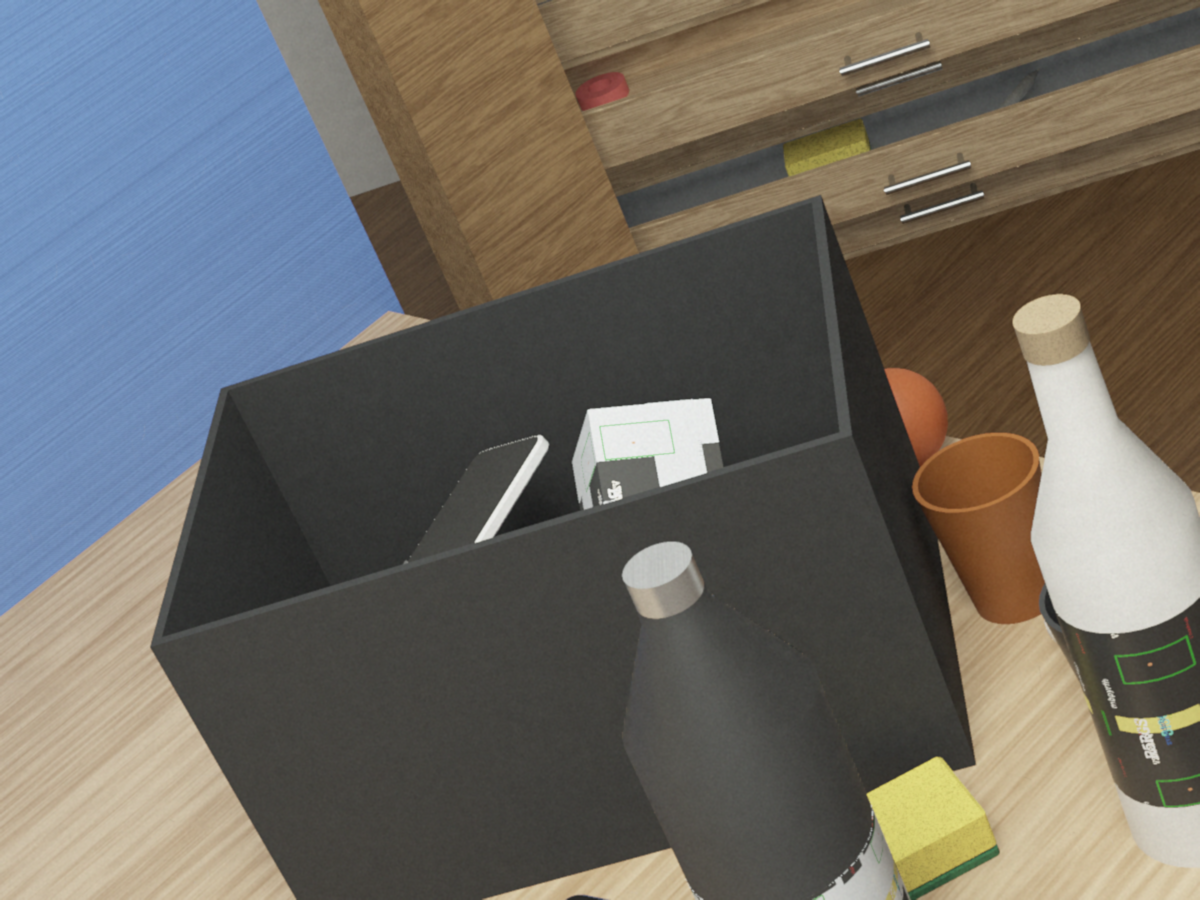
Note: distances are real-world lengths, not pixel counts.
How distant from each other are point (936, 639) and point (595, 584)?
19.0cm

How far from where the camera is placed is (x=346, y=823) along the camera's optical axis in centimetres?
138.2

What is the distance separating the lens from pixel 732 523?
1.27 m

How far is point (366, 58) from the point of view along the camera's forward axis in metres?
2.74

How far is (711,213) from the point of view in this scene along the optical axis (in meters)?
3.09

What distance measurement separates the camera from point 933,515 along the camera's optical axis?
1404 mm

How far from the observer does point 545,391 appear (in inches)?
60.23

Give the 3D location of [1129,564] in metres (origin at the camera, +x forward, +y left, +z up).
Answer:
(1.138, -0.236, -0.051)

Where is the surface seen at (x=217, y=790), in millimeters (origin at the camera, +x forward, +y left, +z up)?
(1590, 238, -212)

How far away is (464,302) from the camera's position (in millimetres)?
2920

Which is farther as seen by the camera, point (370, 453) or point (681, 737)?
point (370, 453)

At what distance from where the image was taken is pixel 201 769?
1615mm

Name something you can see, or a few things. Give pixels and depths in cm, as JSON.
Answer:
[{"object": "bottle", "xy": [1120, 582], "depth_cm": 114.3}]

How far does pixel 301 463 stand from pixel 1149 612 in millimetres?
597

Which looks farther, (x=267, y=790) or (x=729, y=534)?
(x=267, y=790)

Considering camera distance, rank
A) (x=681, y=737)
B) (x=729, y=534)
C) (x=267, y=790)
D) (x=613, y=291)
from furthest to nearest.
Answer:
(x=613, y=291)
(x=267, y=790)
(x=729, y=534)
(x=681, y=737)

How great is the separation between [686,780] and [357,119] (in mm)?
2957

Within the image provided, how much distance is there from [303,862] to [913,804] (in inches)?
13.39
